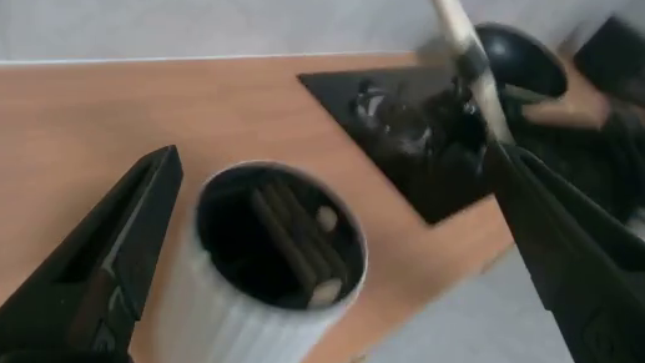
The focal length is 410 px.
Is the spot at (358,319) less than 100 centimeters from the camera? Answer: Yep
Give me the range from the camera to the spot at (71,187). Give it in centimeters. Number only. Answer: 48.7
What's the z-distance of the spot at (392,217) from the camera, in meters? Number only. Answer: 0.720
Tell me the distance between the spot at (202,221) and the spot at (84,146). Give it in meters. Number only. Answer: 0.353
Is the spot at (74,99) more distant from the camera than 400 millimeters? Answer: Yep
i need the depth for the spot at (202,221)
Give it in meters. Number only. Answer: 0.289
